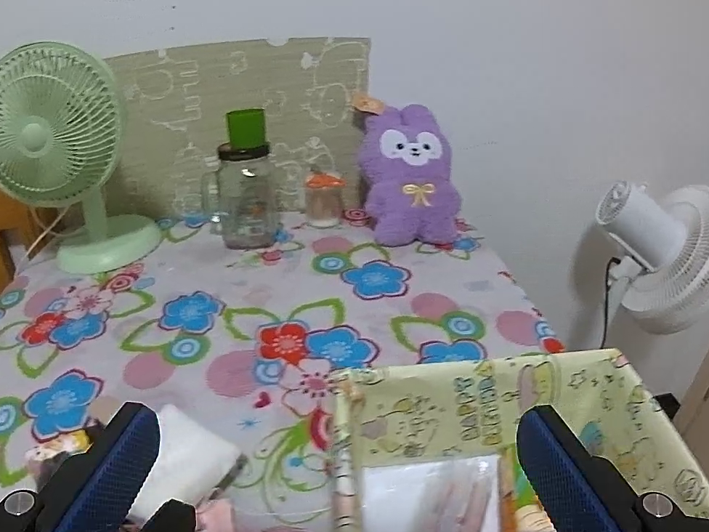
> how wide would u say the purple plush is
12.2 cm
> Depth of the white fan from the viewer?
58.8 cm
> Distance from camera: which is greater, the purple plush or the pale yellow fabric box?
The purple plush
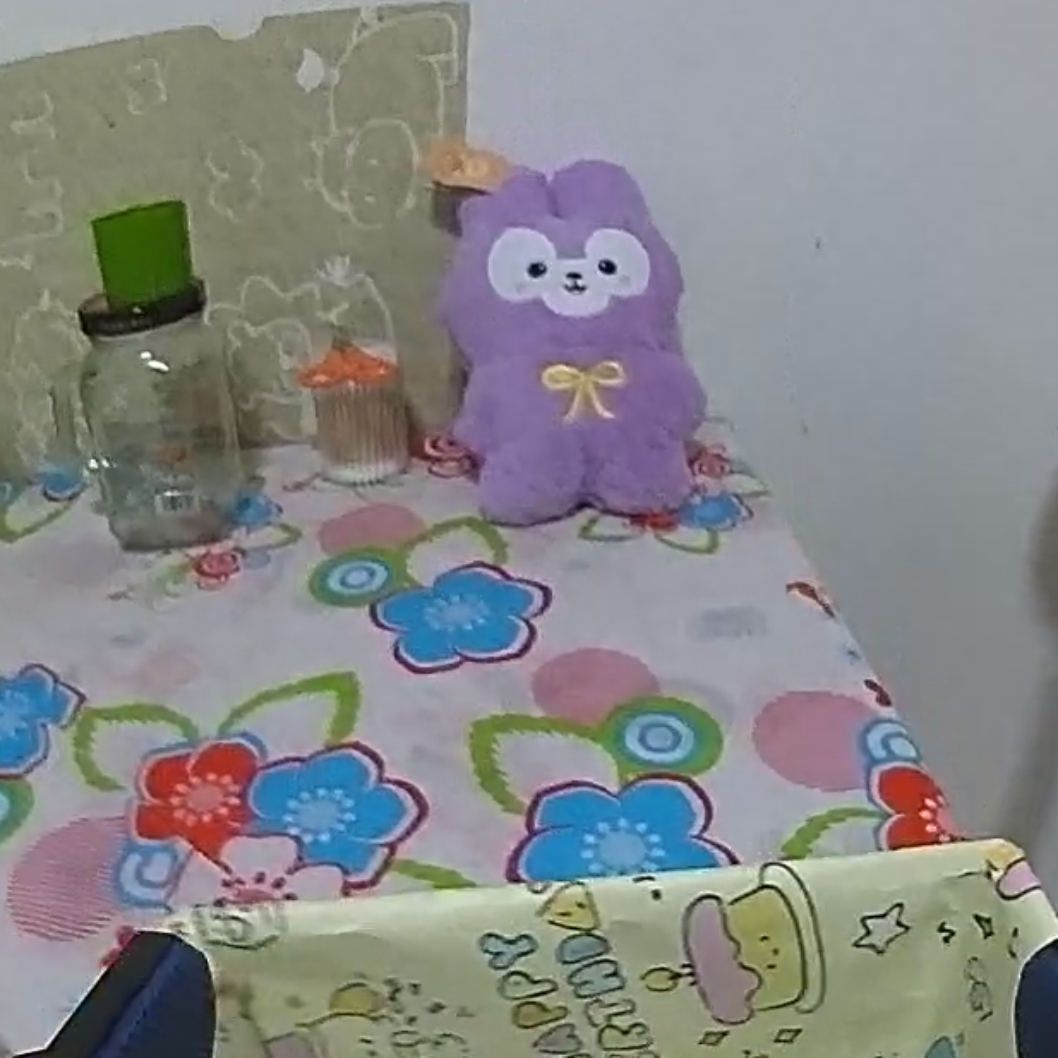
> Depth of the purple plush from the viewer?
54.9 cm
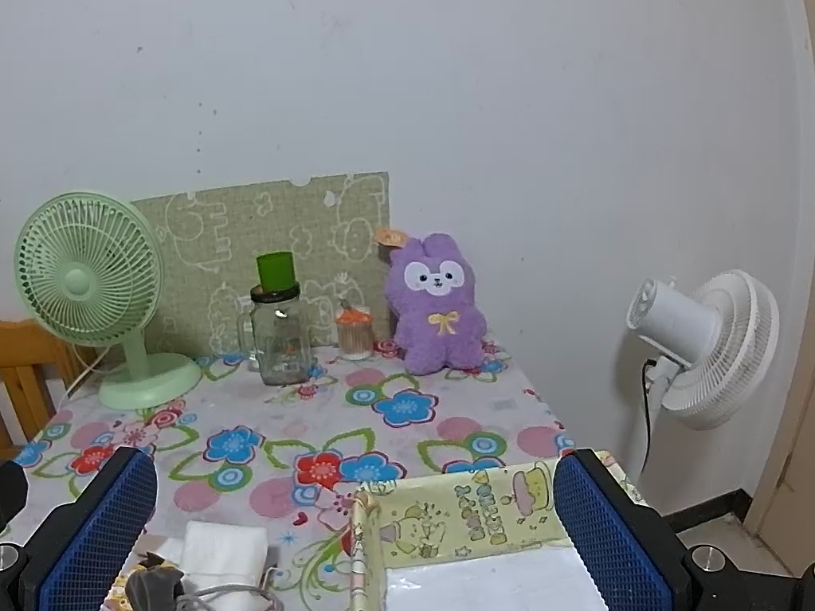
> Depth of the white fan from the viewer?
64.6 cm
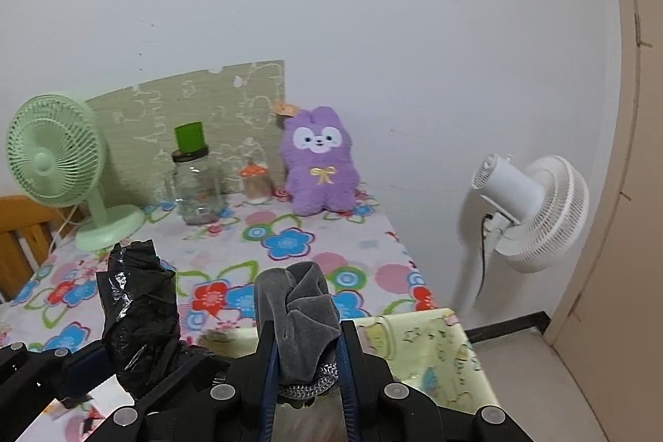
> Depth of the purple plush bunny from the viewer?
55.4 cm
